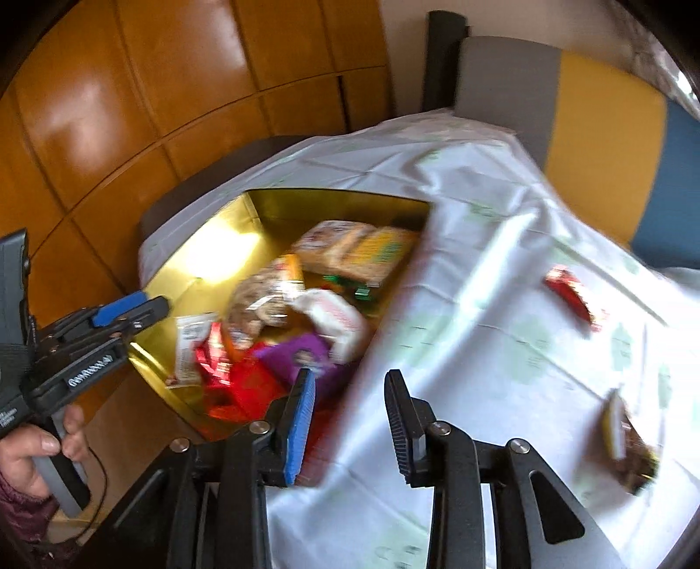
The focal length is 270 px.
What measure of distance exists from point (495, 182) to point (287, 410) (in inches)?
17.26

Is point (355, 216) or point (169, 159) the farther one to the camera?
point (169, 159)

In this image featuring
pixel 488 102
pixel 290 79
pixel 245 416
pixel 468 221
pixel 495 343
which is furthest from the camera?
pixel 290 79

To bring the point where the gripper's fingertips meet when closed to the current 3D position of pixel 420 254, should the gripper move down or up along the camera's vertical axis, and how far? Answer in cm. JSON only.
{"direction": "up", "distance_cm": 8.0}

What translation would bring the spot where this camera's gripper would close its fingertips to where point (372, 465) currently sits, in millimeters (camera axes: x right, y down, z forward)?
(16, 76, 35)

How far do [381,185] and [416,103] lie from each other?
1.152 metres

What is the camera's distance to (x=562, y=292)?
0.692ft

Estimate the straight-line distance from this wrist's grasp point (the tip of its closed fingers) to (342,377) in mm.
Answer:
60

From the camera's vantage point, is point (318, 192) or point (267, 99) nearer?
point (318, 192)

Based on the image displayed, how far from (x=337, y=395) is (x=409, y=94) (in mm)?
1491

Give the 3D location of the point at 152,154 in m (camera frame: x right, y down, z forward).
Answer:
(-0.608, -0.470, 0.569)

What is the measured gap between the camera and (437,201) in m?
0.330

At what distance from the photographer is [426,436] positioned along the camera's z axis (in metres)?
0.074

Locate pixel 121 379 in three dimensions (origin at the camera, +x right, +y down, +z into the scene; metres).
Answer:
(-1.021, 0.334, 0.857)

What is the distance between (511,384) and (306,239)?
0.803 ft

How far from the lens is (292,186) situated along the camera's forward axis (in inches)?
17.34

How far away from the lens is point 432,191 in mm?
348

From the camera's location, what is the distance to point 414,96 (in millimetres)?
1056

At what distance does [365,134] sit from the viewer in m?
0.607

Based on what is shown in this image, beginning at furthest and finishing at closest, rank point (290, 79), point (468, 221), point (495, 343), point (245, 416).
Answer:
point (290, 79), point (468, 221), point (495, 343), point (245, 416)

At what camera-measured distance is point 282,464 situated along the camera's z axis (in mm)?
65

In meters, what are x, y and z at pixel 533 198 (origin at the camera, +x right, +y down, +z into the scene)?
(0.286, -0.165, 0.316)

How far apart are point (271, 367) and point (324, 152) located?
0.499m

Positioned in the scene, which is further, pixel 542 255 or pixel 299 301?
pixel 542 255

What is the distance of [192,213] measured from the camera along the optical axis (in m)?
0.469

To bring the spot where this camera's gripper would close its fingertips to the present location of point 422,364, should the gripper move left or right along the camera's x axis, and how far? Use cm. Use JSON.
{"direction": "right", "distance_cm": 5.9}

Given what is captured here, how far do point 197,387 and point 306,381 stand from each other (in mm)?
176
